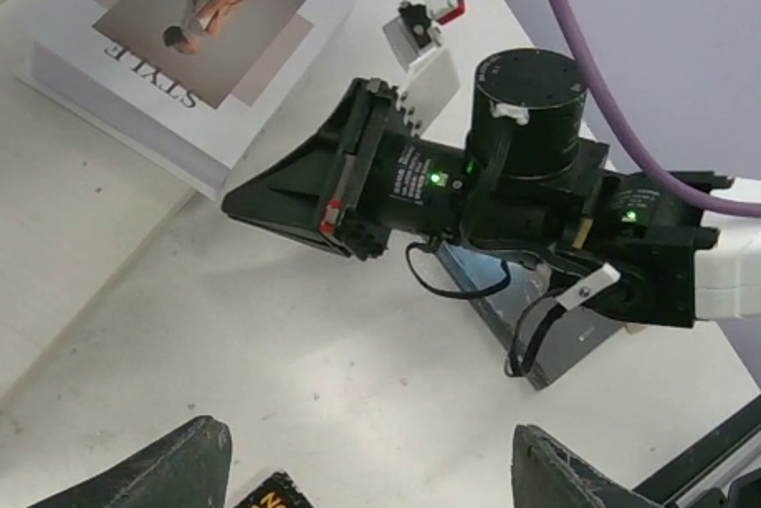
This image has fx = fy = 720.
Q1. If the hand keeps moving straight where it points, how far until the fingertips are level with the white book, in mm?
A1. 400 millimetres

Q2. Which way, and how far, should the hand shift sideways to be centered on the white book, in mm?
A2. left 147 millimetres

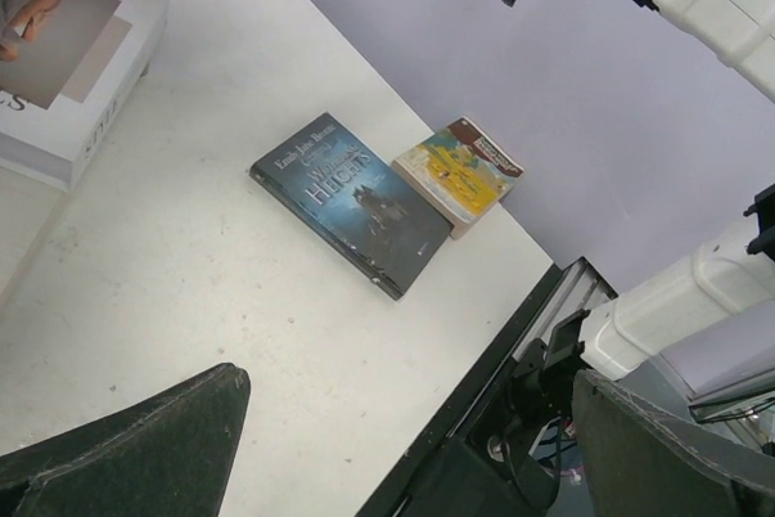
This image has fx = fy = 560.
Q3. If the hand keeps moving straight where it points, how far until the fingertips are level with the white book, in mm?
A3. 314 millimetres

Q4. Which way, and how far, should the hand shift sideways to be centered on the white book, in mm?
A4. left 308 millimetres

